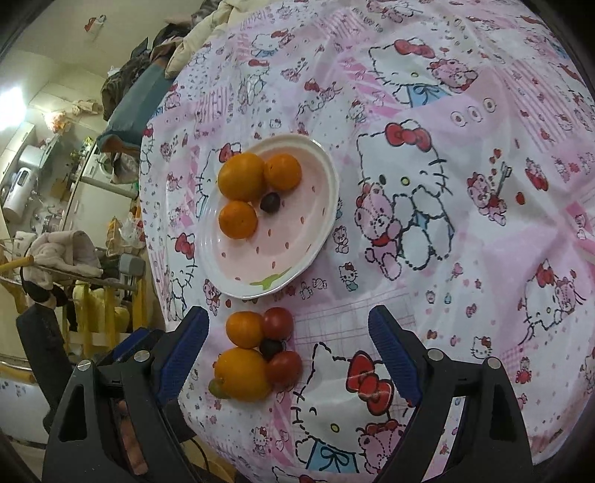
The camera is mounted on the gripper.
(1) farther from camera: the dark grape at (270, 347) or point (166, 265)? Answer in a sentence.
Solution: Of the dark grape at (270, 347) and point (166, 265), the one sitting further away is point (166, 265).
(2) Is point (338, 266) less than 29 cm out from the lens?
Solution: yes
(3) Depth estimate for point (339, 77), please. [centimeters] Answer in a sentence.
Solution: Relative to the camera, point (339, 77) sits at a depth of 23.8 cm.
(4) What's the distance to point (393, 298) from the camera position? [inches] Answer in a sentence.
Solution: Point (393, 298) lies at roughly 6.3 in from the camera.
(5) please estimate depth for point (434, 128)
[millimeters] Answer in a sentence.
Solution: Point (434, 128) has a depth from the camera of 154 mm.
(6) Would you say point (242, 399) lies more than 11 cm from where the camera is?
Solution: yes
